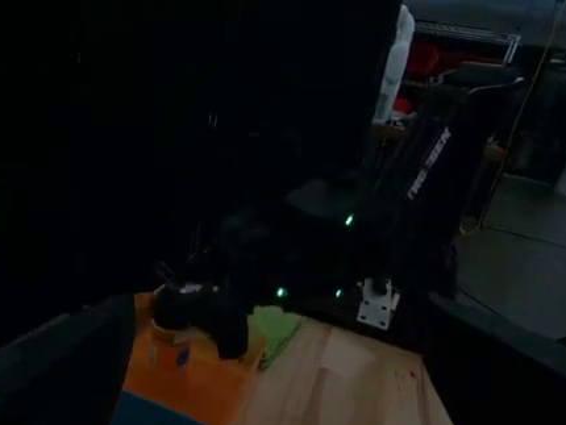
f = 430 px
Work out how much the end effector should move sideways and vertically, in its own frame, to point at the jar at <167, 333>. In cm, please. left: 9.3 and down: 20.3
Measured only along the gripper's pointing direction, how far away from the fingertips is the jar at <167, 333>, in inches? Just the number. 12.3
